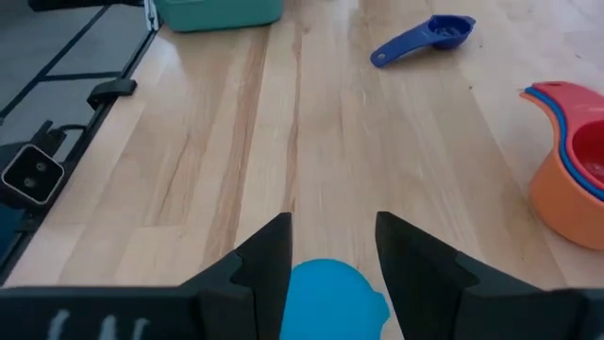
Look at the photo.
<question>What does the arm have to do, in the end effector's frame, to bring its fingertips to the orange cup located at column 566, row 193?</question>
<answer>6.4 in right / 1.0 in down / 3.3 in forward.</answer>
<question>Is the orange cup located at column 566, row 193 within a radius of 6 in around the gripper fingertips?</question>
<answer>Nope.</answer>
